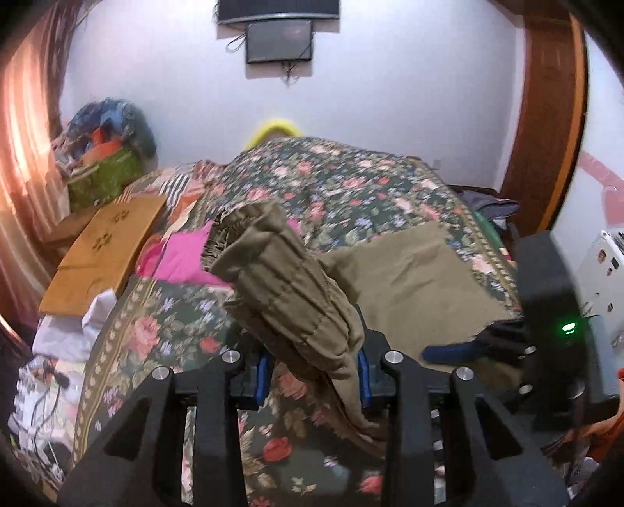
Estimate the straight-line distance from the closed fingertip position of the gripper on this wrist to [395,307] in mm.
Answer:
137

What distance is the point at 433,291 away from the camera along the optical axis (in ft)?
0.883

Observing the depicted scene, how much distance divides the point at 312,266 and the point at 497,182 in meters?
2.668

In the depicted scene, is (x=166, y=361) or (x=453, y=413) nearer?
(x=453, y=413)

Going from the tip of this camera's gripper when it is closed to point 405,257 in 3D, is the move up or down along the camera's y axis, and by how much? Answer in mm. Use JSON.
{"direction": "up", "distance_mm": 27}

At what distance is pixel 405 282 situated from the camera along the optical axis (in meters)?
0.264

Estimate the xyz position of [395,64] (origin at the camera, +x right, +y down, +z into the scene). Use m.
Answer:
(0.556, -1.263, 1.182)

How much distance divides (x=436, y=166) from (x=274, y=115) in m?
1.355

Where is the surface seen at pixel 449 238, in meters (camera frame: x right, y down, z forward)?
(0.280, -0.026, 0.439)

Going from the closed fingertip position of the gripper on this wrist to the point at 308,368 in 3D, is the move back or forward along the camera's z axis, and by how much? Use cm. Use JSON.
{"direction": "back", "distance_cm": 4.0}

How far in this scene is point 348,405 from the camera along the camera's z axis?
0.080m

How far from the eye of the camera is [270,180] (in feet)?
2.085

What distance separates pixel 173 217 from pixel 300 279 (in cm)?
84.4

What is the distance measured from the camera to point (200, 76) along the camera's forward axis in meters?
1.081

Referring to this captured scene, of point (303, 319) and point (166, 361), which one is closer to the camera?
point (303, 319)

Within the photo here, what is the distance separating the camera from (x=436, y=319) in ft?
0.752

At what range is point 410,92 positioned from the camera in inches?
52.03

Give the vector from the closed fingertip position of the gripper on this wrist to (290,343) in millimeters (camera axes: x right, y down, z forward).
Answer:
(-8, 0, -45)

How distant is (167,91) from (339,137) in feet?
4.049

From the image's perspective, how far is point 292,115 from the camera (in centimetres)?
136.9

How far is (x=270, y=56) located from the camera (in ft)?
3.411

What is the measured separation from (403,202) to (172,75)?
1594 millimetres

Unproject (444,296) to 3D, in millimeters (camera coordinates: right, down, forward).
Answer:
(160, 55, 260)

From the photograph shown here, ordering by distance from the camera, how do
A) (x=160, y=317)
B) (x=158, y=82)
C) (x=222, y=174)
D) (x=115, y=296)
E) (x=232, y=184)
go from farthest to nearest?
(x=158, y=82) → (x=222, y=174) → (x=232, y=184) → (x=115, y=296) → (x=160, y=317)

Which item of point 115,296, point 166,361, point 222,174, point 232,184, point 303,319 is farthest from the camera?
point 222,174

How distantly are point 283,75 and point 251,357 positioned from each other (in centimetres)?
159.0

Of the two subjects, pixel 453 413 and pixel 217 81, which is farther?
pixel 217 81
